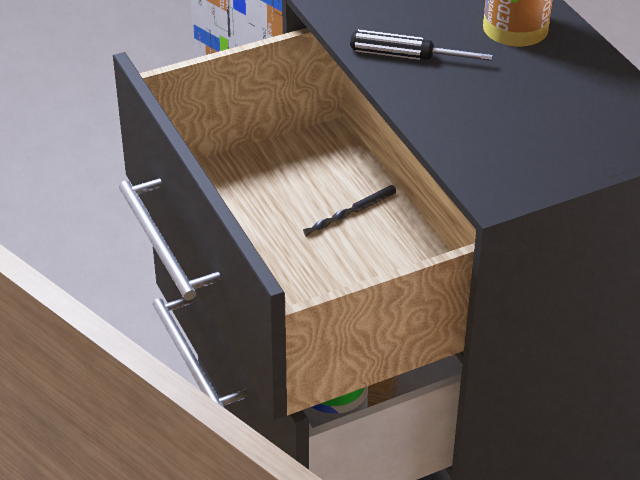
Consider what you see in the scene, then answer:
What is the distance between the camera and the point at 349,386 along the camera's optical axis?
1.215m

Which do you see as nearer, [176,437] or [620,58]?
[176,437]

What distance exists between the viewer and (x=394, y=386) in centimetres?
139.5

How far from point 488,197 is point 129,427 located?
33.3cm

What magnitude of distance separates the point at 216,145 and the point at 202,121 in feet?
0.119

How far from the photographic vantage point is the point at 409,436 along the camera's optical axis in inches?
51.17

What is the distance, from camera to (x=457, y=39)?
1.327m

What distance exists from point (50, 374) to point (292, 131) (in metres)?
0.404

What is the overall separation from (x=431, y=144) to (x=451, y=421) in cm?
26.1

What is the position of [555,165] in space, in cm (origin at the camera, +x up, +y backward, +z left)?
(6.0, -119.7, -19.1)

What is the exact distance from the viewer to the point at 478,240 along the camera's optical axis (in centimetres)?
115.3

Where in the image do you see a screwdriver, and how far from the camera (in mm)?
[403, 46], 1293 mm

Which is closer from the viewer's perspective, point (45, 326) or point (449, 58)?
point (45, 326)

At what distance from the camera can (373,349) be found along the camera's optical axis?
119.9 centimetres

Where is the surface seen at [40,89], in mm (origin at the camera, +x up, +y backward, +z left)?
(349, -3423, 649)

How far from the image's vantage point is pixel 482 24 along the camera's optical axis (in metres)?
1.344

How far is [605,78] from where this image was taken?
4.213 ft

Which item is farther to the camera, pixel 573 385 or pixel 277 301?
pixel 573 385
